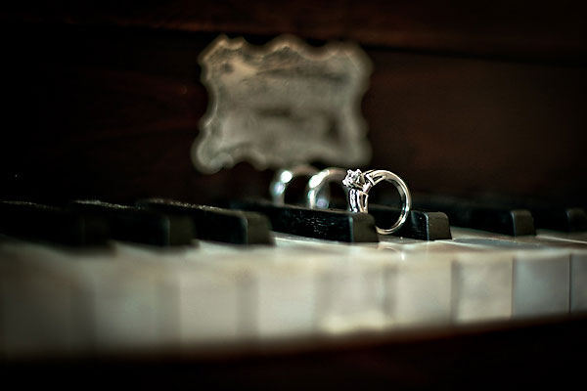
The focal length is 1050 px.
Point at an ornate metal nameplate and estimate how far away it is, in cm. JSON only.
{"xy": [282, 104], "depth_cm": 46.4}
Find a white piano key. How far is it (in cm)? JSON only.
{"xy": [125, 305], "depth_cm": 28.6}
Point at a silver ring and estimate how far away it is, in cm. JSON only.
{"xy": [365, 187], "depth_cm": 38.4}
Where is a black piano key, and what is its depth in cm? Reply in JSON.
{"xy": [314, 222], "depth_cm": 36.9}
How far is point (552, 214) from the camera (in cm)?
42.7
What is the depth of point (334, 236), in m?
0.36
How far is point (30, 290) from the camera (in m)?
0.28
